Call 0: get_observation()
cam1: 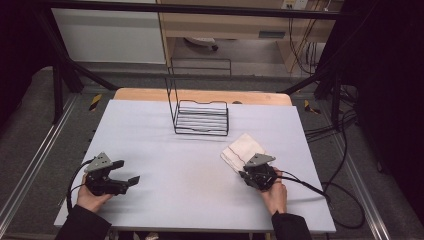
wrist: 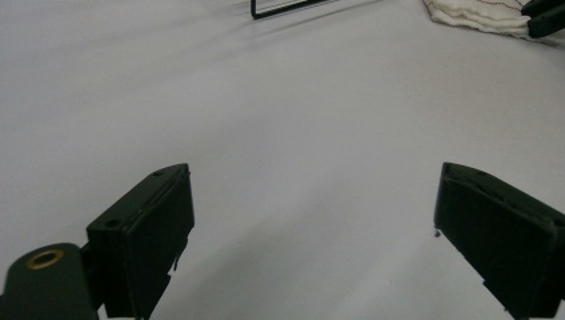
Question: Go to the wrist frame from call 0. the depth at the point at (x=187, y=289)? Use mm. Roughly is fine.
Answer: Around 121 mm.

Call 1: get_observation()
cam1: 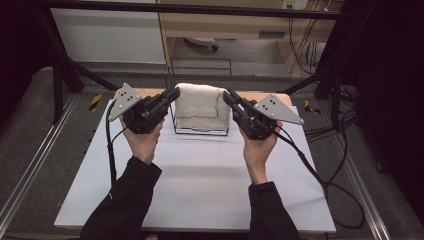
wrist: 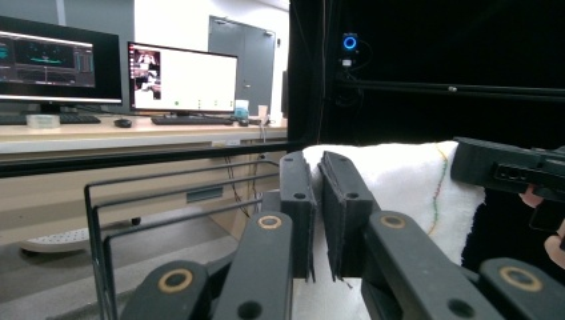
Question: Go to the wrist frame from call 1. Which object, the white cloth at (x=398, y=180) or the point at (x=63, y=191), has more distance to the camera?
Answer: The point at (x=63, y=191).

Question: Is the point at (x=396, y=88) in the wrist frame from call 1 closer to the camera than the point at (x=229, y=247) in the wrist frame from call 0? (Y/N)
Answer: N.

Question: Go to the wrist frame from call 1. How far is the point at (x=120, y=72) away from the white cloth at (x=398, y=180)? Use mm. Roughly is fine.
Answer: Around 1700 mm.

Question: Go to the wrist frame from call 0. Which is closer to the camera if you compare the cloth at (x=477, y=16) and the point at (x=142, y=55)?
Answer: The point at (x=142, y=55).

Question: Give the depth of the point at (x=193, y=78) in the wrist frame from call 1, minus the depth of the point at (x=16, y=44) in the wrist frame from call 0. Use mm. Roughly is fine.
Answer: 1476 mm.

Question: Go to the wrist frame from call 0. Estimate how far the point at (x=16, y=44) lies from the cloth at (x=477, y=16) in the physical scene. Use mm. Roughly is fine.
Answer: Around 410 mm.

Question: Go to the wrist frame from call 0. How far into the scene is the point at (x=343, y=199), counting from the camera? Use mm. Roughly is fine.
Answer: Around 158 mm.

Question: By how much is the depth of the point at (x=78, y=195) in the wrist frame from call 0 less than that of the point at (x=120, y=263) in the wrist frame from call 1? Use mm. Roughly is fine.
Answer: 1389 mm.

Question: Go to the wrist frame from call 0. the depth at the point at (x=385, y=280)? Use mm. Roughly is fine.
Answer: Around 133 mm.

